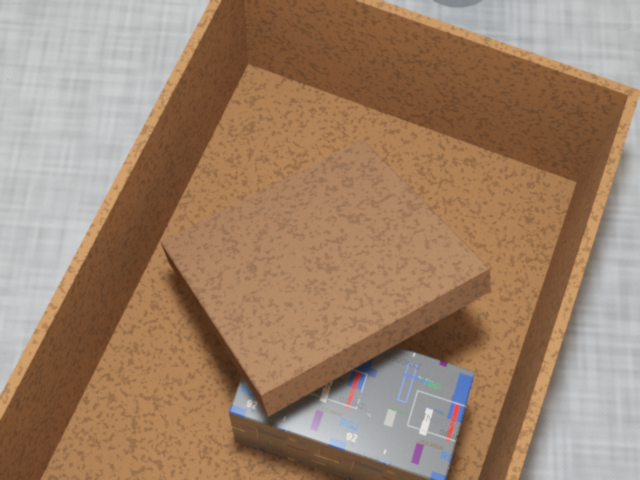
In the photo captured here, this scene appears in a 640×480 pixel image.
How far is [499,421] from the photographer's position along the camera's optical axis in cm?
63.7

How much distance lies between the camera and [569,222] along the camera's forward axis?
2.183 feet

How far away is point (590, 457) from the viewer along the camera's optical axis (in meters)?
0.645

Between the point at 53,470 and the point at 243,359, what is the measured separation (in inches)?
6.69

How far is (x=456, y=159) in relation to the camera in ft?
2.361

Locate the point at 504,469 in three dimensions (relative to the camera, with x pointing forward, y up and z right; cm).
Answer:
(53.4, -11.9, 9.6)

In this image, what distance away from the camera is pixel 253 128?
28.50 inches

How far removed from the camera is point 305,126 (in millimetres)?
726

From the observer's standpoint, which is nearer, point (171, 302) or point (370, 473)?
point (370, 473)

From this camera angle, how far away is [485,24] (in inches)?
30.23

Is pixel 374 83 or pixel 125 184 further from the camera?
pixel 374 83

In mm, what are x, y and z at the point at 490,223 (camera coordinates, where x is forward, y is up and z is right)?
(701, 11, 116)

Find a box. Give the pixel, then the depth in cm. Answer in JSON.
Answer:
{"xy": [323, 273], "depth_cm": 57.1}

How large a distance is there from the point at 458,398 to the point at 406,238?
0.093 metres

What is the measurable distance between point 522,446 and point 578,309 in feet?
0.595

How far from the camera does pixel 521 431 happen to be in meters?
0.528

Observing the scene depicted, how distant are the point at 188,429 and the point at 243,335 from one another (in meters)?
0.119

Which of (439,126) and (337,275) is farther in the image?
(439,126)
